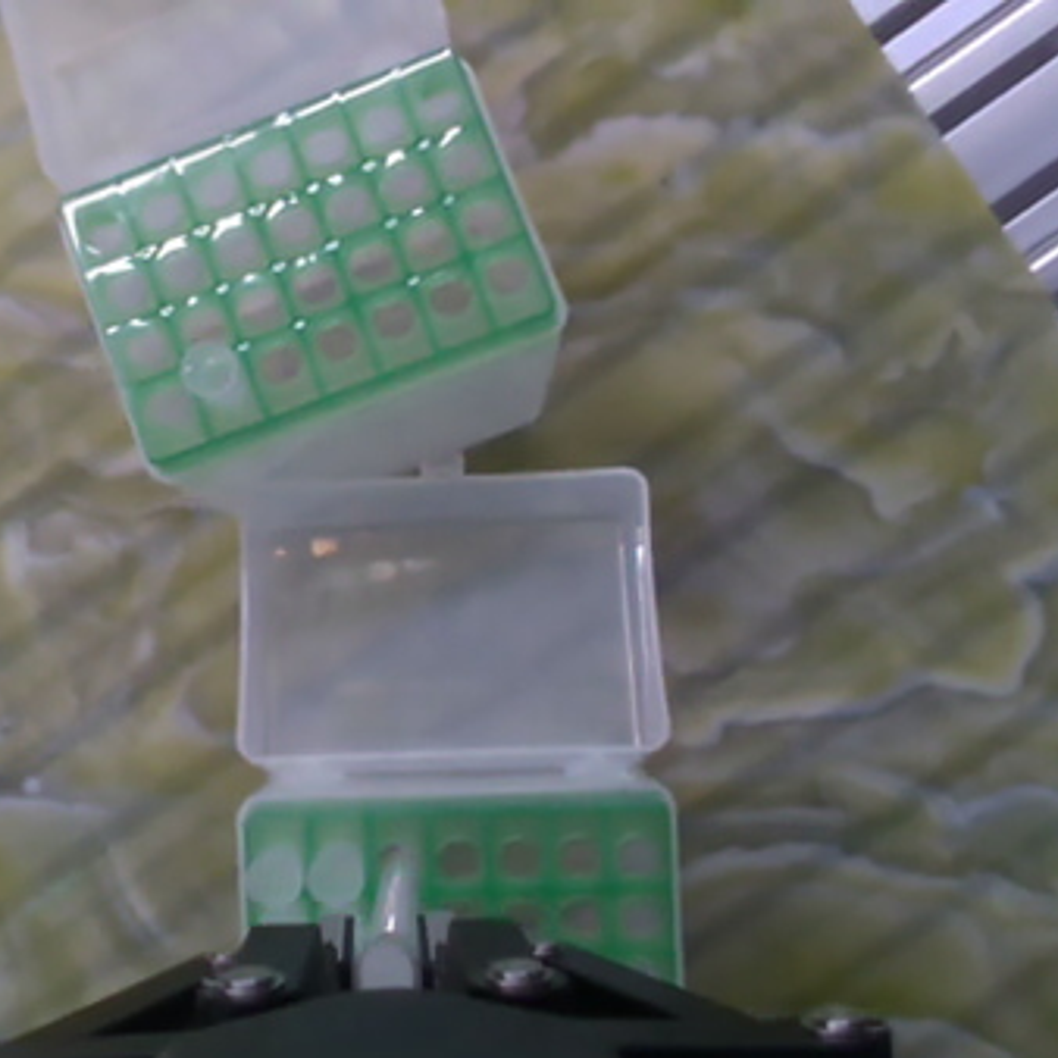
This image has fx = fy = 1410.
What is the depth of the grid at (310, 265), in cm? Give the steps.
Actual size ≈ 12.1 cm
Edge pixels: (105, 345), (511, 188)
Size in pixels = √((511 − 105)² + (345 − 188)²) = 435 px
Depth = focal length × actual size ÷ size in pixels = 1410 × 12.1 ÷ 435 = 39.2 cm
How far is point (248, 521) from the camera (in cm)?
47.7
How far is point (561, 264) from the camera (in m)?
0.527
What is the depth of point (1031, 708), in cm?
52.7
